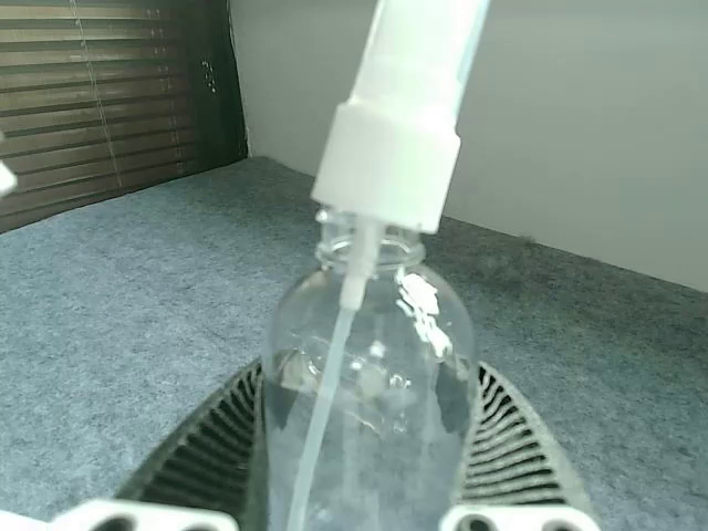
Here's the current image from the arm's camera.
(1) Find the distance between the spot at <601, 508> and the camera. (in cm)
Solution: Approximately 24.8 cm.
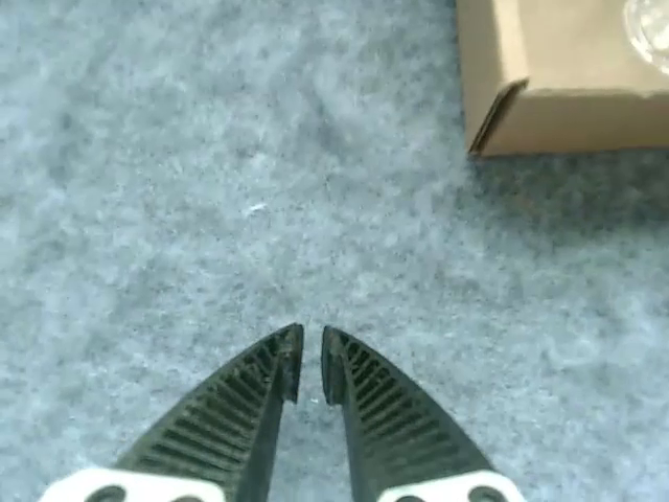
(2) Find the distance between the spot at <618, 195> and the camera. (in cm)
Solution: Approximately 13.7 cm.
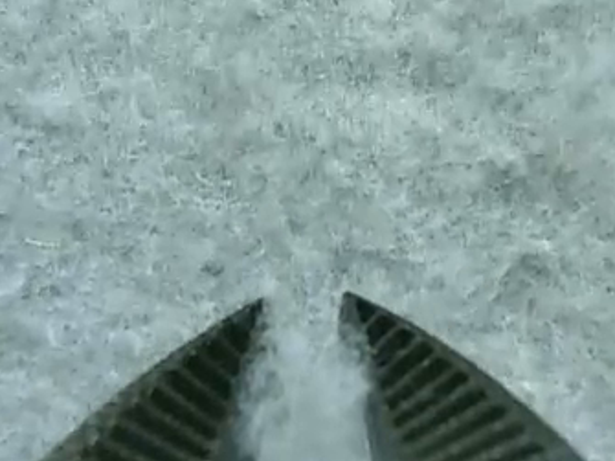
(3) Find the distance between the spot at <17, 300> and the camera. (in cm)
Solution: Approximately 15.5 cm.
